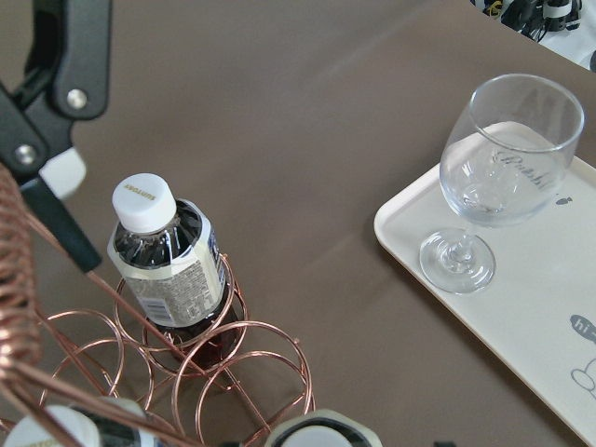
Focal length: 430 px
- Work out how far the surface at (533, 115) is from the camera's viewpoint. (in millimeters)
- About 270 mm from the camera.
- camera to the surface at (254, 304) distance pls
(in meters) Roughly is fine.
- Depth: 0.42 m.
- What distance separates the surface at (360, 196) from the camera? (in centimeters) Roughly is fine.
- 47 cm or so.
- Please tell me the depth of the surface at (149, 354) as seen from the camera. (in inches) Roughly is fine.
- Maybe 14 in.
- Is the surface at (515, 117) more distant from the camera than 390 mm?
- No
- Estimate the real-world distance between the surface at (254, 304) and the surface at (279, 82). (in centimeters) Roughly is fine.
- Around 31 cm, point to point.
